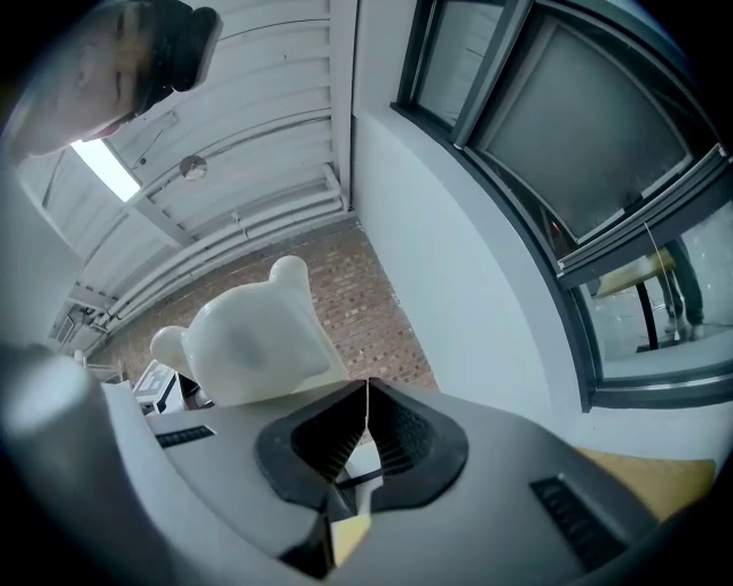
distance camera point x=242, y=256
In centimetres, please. 164.4cm
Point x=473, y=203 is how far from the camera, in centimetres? 62.3cm
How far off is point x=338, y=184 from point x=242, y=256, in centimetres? 128.4cm
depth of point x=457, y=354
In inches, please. 38.7in
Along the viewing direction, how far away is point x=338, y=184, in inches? 58.0in
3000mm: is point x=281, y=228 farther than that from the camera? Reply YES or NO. NO
